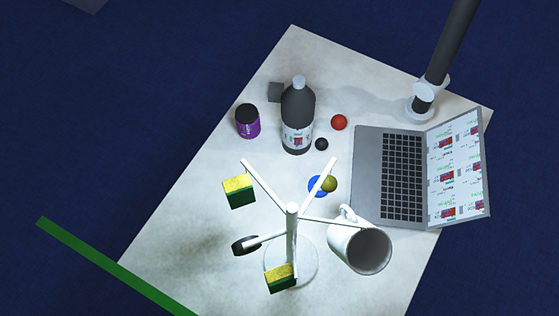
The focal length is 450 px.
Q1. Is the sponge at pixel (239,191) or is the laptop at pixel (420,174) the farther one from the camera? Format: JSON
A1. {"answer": "laptop"}

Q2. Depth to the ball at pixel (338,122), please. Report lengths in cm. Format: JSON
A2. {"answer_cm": 129}

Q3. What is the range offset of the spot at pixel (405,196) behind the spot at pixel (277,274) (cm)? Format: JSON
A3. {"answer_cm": 37}

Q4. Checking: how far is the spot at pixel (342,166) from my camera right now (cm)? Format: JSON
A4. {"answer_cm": 128}

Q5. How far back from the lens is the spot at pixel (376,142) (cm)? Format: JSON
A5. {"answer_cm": 130}

